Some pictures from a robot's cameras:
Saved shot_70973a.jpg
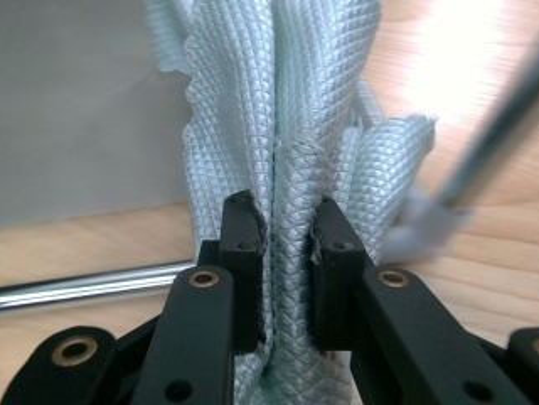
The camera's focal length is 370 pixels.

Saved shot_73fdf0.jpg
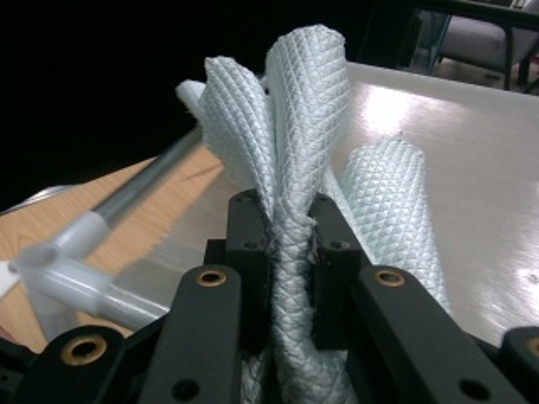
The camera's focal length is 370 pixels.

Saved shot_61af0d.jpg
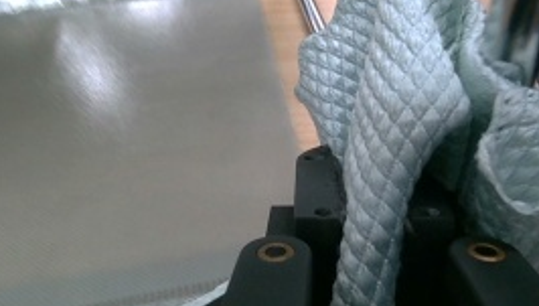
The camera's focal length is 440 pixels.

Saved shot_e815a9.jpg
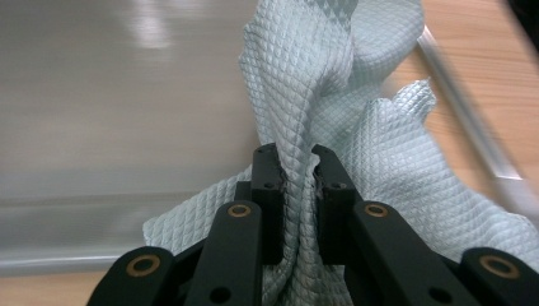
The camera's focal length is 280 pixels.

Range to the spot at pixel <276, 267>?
Somewhere near 7.6 cm.
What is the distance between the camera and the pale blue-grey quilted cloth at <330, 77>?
It's about 8.9 cm away.
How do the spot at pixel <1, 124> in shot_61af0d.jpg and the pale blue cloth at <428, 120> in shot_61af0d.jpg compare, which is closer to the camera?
The nearer one is the pale blue cloth at <428, 120> in shot_61af0d.jpg.
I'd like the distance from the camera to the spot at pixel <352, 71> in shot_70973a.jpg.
It's about 8.7 cm away.
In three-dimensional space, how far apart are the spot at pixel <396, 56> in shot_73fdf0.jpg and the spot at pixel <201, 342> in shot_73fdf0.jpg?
About 159.6 cm.
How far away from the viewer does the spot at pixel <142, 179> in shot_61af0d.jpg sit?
Somewhere near 19.1 cm.
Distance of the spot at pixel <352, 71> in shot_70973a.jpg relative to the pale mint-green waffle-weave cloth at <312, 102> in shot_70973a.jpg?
Somewhere around 1.4 cm.
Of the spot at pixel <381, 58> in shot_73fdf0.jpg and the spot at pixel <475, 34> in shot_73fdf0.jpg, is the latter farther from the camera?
Yep
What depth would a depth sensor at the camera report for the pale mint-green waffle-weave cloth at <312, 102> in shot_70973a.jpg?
Roughly 8.3 cm.
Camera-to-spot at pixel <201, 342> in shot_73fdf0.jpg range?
Roughly 5.5 cm.
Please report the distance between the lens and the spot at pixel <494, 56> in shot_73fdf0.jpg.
Depth: 289.6 cm.
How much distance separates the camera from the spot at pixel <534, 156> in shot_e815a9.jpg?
It's about 13.8 cm away.
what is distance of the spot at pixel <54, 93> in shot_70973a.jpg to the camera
About 16.5 cm.
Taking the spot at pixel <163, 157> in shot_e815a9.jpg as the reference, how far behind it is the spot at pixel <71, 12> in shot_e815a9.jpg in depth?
5.7 cm, approximately.
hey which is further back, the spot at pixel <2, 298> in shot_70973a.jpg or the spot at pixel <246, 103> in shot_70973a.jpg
My answer is the spot at pixel <2, 298> in shot_70973a.jpg.
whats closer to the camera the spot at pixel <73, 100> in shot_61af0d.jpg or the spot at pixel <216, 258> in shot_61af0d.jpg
The spot at pixel <216, 258> in shot_61af0d.jpg is closer to the camera.
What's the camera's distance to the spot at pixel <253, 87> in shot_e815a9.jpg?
10.6 cm.
